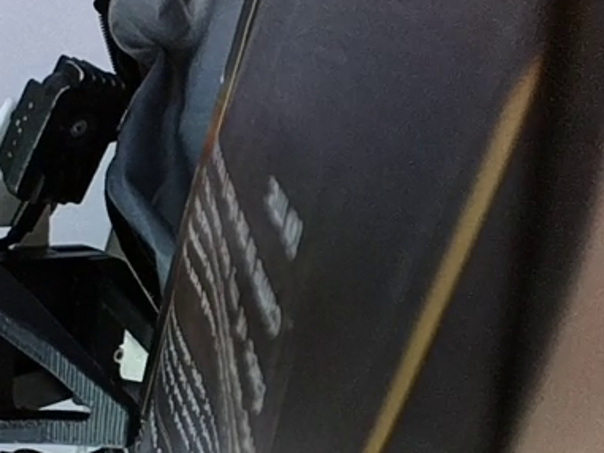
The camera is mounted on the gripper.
camera range to pixel [105, 265] (centimeters) ... 21
spatial distance pixel [107, 98] to pixel [53, 102] (centimeters) ... 2
closer to camera (pixel [13, 54] vs pixel [100, 89]) ... pixel [100, 89]
pixel [40, 53] observed depth (centimeters) ... 55
